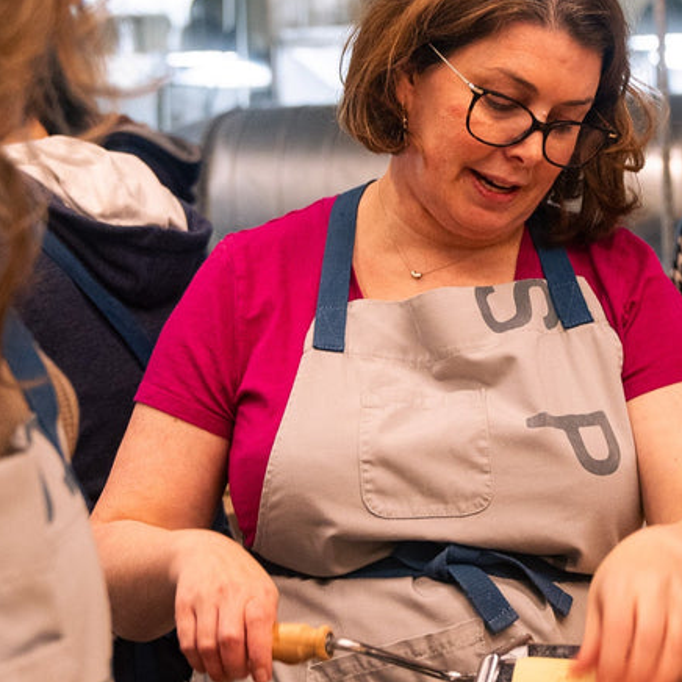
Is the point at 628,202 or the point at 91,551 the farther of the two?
the point at 628,202

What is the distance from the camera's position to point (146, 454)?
5.29 ft

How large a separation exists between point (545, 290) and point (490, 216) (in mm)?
103

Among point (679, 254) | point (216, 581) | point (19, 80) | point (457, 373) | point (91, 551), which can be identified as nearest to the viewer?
point (19, 80)

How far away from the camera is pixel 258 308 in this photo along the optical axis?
164 centimetres

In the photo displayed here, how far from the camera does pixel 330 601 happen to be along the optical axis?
1.56 m

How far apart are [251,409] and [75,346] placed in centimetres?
47

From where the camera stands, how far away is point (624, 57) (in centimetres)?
171

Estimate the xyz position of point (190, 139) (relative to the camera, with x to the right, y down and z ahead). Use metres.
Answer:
(-0.50, -0.67, 5.20)

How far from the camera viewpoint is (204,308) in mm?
1656

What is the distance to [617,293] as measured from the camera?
167 centimetres

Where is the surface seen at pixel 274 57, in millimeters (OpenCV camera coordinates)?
(-293, -1265, 6883)

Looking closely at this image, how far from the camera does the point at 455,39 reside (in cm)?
161

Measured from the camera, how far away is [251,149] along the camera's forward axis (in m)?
5.04

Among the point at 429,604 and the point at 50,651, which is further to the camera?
the point at 429,604

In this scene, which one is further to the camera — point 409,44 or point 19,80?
point 409,44

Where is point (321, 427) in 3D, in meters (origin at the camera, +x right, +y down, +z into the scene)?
(-0.02, 0.09, 1.55)

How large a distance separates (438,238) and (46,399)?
791 millimetres

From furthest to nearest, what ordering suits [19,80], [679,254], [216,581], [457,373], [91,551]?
[679,254]
[457,373]
[216,581]
[91,551]
[19,80]

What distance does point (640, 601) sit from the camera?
44.3 inches

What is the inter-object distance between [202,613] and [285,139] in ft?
12.5

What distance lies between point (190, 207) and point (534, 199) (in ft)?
2.69

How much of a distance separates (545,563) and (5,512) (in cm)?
84
